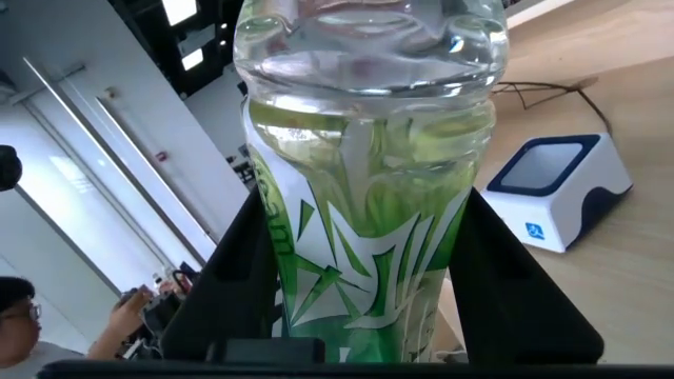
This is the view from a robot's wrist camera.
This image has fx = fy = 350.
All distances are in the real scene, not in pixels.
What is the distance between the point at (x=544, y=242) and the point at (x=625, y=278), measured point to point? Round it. 7 cm
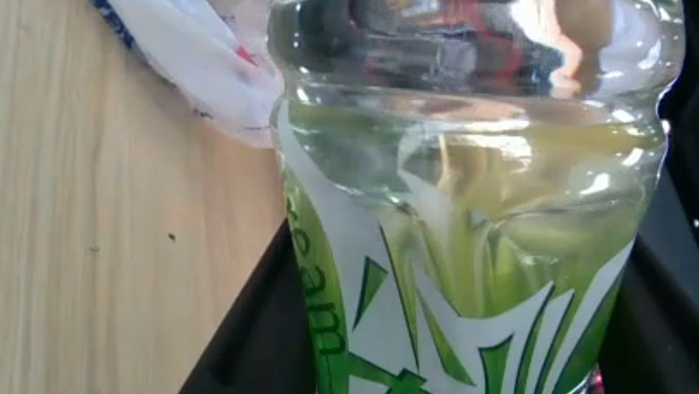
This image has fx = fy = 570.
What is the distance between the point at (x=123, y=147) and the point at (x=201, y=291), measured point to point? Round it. 9 cm
